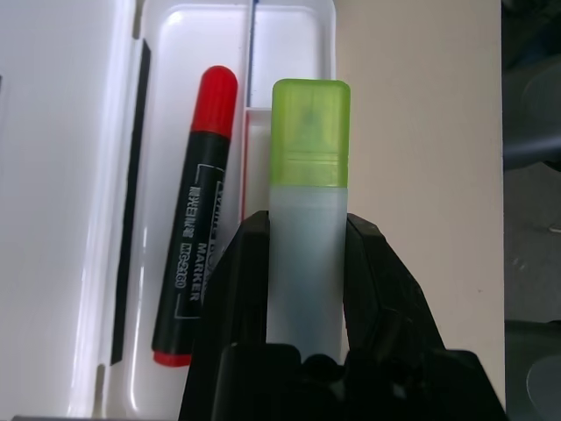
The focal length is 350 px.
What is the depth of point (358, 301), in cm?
9.3
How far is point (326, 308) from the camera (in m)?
0.11
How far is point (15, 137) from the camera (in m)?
0.11
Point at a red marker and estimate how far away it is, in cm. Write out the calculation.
Position in the image: (199, 201)
Edge pixels: (171, 365), (224, 67)
Apparent size = sqrt((224 - 171)^2 + (365 - 67)^2) = 303 px
Physical size: about 12.5 cm
Distance = focal length * physical size / apparent size = 350 * 12.5 / 303 = 14.4 cm
